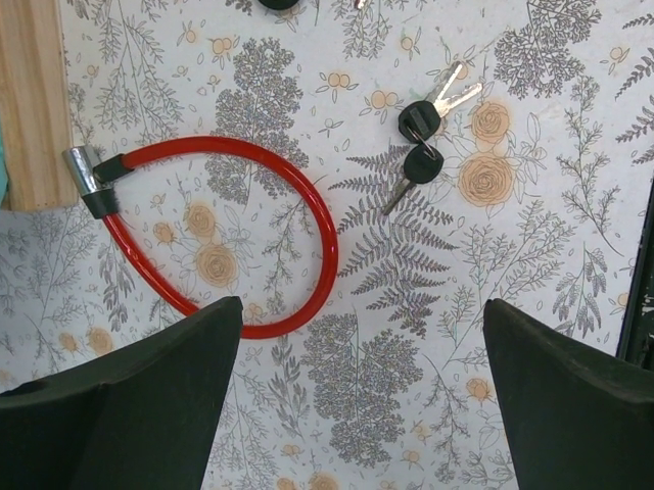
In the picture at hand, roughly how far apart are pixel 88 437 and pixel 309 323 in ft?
1.04

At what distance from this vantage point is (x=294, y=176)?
347 mm

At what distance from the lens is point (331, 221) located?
1.151 feet

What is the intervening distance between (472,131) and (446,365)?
191 millimetres

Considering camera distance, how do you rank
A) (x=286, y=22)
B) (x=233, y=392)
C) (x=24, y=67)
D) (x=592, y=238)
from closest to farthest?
(x=592, y=238), (x=286, y=22), (x=24, y=67), (x=233, y=392)

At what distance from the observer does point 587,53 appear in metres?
0.28

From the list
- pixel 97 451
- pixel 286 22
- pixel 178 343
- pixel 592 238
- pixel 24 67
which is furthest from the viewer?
pixel 24 67

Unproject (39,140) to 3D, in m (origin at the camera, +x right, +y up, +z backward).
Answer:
(-0.230, 0.084, -0.375)

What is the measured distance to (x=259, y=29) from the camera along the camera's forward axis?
13.24 inches

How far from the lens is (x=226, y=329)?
13.9 cm

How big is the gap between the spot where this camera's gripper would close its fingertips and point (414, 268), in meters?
0.21

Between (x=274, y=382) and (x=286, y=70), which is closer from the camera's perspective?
(x=286, y=70)

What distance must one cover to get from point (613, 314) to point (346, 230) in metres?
0.21

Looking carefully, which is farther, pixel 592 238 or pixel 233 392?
pixel 233 392

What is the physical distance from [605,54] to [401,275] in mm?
210

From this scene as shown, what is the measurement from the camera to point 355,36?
31.8cm

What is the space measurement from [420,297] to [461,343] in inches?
2.02

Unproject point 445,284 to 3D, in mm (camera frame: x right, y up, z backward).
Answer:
(94, -31, -342)

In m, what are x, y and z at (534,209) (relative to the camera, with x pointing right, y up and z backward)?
(0.153, 0.026, -0.310)

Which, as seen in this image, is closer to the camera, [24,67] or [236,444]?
[24,67]

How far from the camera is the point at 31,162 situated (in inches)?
14.62

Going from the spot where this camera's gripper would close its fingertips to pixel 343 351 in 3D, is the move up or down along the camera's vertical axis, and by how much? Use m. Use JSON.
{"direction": "down", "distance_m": 0.073}

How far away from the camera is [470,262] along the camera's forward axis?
1.092ft

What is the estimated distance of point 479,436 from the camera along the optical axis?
1.201 feet

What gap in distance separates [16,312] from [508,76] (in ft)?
1.68

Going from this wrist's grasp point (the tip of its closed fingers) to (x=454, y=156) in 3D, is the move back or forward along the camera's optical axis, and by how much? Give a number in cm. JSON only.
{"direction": "forward", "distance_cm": 16.9}

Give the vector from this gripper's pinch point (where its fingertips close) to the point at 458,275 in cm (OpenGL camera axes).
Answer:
(9.1, -0.3, -18.9)
